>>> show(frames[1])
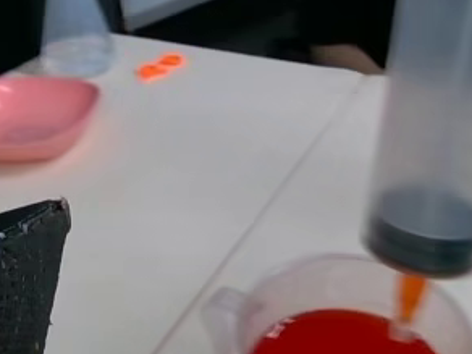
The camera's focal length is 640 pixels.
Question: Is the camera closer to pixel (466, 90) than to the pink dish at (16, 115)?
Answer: Yes.

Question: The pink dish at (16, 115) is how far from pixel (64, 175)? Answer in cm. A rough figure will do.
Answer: About 12cm.

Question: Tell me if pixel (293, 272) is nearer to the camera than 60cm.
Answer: Yes.

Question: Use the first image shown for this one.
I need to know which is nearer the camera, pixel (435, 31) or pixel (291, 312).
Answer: Pixel (435, 31).

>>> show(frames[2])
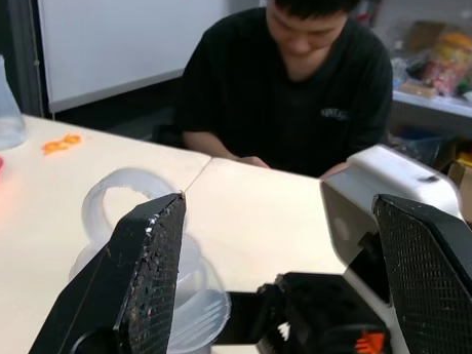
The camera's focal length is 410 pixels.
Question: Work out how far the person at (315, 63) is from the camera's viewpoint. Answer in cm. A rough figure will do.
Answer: About 83cm.

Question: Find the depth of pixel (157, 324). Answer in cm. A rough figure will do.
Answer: About 8cm.

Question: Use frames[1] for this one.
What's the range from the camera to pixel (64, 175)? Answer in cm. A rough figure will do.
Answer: About 55cm.

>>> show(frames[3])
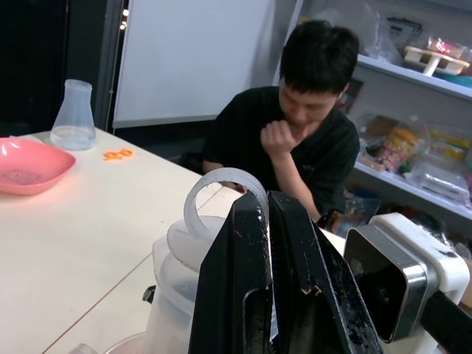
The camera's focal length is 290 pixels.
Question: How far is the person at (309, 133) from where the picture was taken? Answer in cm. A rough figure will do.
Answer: About 78cm.

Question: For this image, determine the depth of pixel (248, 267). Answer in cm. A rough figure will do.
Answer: About 6cm.

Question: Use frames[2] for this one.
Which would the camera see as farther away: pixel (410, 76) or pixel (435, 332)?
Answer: Pixel (410, 76).

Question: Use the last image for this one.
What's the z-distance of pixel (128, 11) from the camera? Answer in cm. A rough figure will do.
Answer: About 87cm.

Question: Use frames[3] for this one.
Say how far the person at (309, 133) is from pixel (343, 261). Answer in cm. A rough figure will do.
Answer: About 75cm.

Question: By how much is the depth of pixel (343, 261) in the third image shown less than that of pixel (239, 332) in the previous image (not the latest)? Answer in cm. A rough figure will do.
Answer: 11cm.

